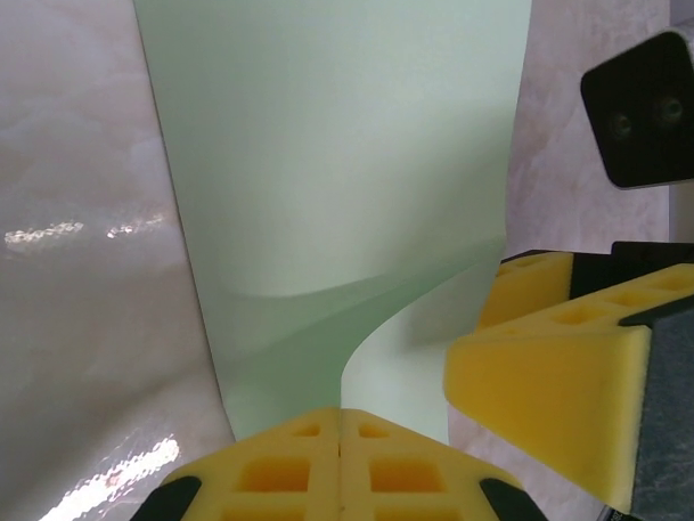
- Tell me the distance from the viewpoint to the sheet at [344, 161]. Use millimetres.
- 115 millimetres
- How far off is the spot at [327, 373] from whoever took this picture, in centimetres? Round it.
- 12 centimetres
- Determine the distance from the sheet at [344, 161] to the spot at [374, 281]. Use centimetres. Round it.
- 3 centimetres
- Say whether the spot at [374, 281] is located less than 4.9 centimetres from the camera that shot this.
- no
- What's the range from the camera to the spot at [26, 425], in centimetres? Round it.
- 8 centimetres
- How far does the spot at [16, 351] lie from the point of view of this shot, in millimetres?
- 83 millimetres
